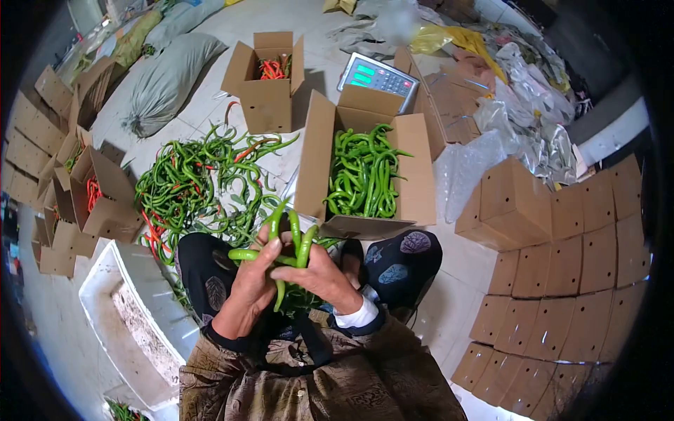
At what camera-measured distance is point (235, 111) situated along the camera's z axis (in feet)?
3.065

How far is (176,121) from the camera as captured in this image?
889 millimetres

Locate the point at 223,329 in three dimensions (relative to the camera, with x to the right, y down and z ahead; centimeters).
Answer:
(-16.4, 20.4, 26.1)

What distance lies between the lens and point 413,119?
573 mm

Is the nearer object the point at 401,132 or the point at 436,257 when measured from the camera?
the point at 436,257

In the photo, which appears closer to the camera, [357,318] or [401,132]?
[357,318]

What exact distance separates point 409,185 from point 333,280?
13.46 inches

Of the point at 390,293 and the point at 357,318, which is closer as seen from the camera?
the point at 357,318

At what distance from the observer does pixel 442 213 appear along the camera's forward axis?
92.8cm

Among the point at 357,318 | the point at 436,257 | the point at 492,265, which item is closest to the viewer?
the point at 357,318

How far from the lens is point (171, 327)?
0.474 metres

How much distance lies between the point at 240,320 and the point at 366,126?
642mm

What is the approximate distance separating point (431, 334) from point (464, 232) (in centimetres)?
49.7

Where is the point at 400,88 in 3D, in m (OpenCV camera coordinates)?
(0.227, -0.353, 0.603)

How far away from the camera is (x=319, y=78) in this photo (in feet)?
3.493

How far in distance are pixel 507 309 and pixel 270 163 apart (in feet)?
4.157

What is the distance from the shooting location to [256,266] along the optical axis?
0.269 m

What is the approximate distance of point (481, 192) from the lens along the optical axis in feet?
2.495

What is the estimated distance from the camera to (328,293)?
11.31 inches

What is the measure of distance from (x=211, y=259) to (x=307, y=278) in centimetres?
20.3

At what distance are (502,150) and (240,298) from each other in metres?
1.189

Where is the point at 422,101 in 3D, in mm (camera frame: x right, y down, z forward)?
(298, -309, 594)

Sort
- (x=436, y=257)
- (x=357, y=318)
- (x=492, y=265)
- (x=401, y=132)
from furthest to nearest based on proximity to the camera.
(x=492, y=265) → (x=401, y=132) → (x=436, y=257) → (x=357, y=318)
